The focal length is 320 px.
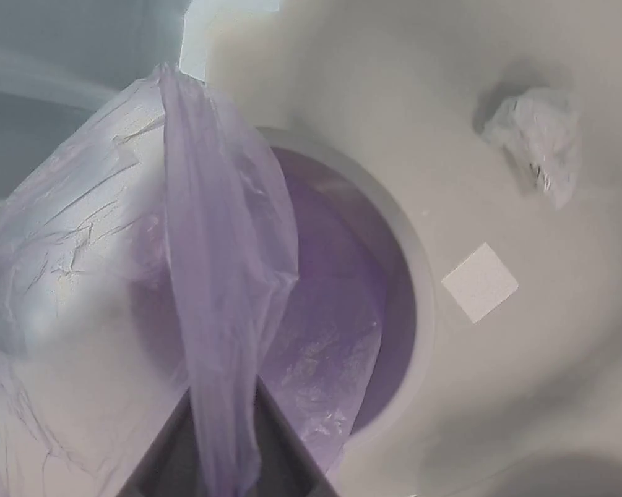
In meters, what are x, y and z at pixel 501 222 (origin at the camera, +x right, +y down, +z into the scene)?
(0.224, -0.026, 0.359)

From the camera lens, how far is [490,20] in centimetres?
31.2

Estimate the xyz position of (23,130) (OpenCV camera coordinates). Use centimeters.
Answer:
(-35.7, -14.8, 28.0)

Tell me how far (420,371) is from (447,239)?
239 mm

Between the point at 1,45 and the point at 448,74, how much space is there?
459 mm

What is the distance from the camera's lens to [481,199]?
36.1 cm

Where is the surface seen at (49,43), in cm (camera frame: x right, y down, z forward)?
(-23.5, -19.3, 19.5)

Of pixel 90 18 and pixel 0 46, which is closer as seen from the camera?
pixel 0 46

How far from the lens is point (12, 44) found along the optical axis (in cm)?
15.9

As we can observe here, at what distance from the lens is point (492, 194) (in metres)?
0.356

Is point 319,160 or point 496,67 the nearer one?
point 319,160

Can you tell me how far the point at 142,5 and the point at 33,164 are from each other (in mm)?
253

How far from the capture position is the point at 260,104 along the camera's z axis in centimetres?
40.5

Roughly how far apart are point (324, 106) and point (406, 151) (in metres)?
0.116

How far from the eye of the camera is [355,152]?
38.8 cm

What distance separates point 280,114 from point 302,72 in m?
0.062

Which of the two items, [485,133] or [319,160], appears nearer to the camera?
[319,160]

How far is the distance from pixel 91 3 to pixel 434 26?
394 millimetres

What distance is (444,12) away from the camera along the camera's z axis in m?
0.323

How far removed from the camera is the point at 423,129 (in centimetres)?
36.2

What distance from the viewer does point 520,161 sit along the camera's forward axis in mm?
313

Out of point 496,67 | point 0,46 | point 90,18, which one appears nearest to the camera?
point 0,46

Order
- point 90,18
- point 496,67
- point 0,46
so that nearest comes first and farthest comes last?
point 0,46
point 90,18
point 496,67
